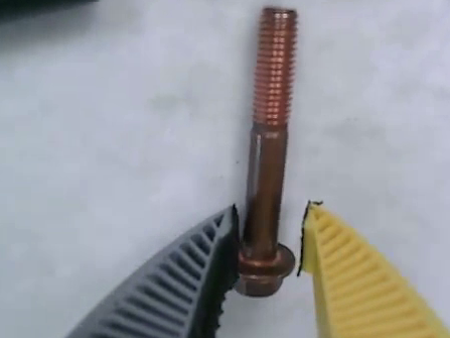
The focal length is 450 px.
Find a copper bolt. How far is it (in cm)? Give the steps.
Pixel: (272, 126)
Opposite edges: (262, 297), (288, 9)
Size in pixels = sqrt((288 - 262)**2 + (297 - 9)**2) = 289 px
Physical size ~ 7.9 cm
Distance = focal length * physical size / size in pixels = 450 * 7.9 / 289 = 12.3 cm
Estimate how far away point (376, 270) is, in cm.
10.4
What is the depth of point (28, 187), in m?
0.121
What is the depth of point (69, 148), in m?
0.120
